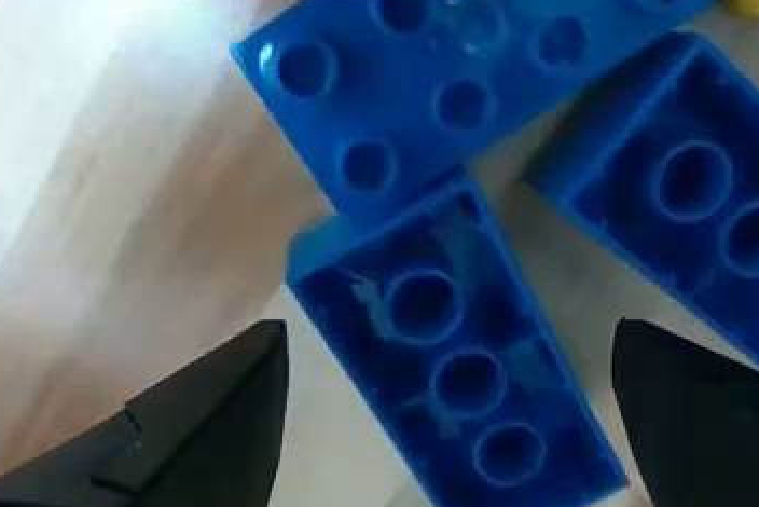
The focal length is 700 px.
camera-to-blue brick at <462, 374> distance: 4.4 inches
